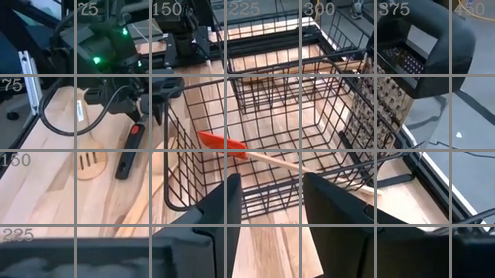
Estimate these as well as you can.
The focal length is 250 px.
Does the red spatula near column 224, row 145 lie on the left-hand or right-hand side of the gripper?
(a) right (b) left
(b) left
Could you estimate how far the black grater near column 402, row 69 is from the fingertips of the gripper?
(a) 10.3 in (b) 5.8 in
(a) 10.3 in
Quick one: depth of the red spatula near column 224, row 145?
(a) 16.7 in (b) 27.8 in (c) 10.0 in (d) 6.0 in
(a) 16.7 in
